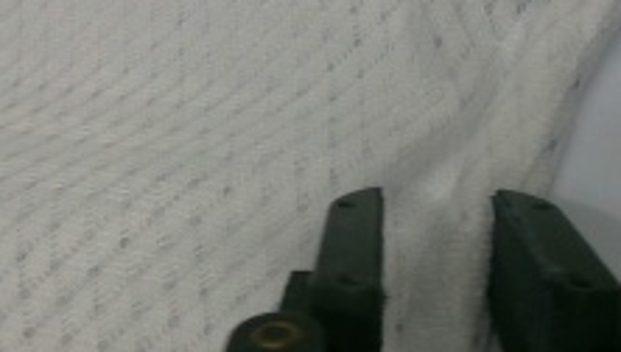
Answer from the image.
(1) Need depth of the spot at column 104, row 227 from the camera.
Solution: It's about 136 millimeters away.
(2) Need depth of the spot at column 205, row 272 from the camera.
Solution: It's about 127 millimeters away.
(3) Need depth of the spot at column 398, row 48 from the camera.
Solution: It's about 128 millimeters away.
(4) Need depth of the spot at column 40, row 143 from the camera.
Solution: It's about 161 millimeters away.
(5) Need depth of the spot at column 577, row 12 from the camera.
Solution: It's about 108 millimeters away.
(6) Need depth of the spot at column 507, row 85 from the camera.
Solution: It's about 110 millimeters away.
